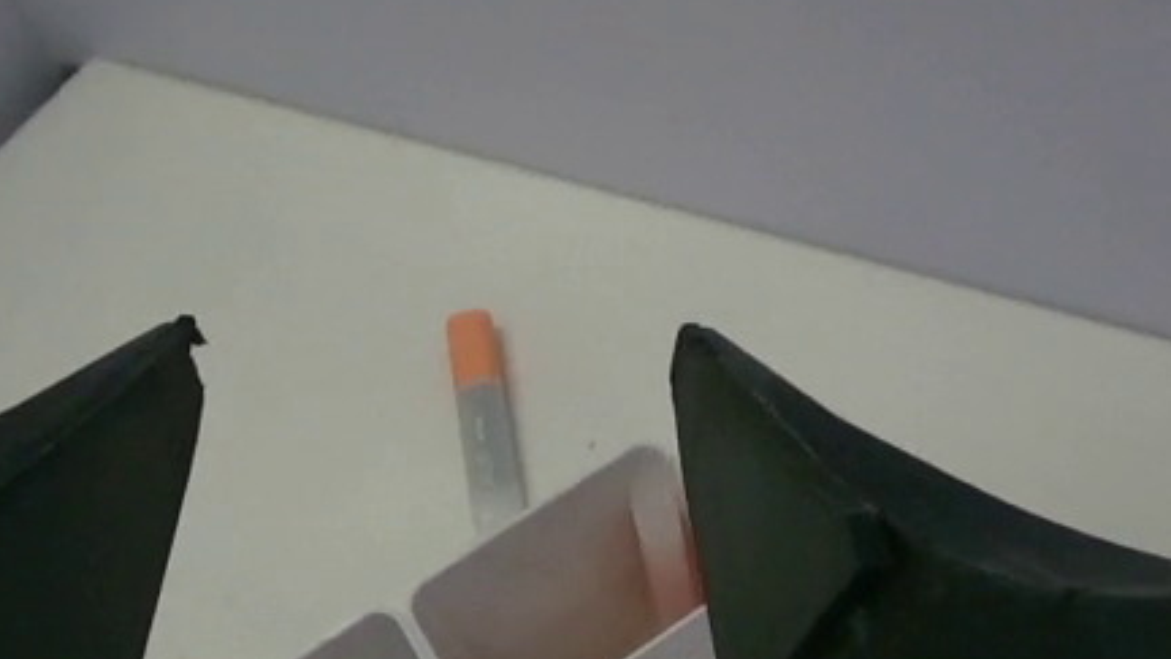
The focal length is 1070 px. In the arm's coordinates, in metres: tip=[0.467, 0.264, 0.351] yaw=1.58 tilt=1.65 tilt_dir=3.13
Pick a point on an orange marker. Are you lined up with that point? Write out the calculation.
Orange marker: at (478, 359)
Where the gripper would land if lowered vertically: below the image
Error right in the image ≈ -0.065 m
Error up in the image ≈ 0.230 m
Image right, in the arm's axes = (cos(yaw), sin(yaw)) = (cos(1.58), sin(1.58)) = (-0.009, 1.000)
Image up, in the arm's axes = (-sin(yaw), cos(yaw)) = (-1.000, -0.009)
Move = error right × image right + error up × image up = -0.065 × (-0.009, 1.000) + 0.230 × (-1.000, -0.009) = (-0.229, -0.067) m
New position = tip + move = (0.467, 0.264) + (-0.229, -0.067) = (0.238, 0.197) m
Distance to move = √((-0.229)² + (-0.067)²) = 0.239 m
Lined up (within 0.02 m)? 0.239 ≥ 0.02, so no
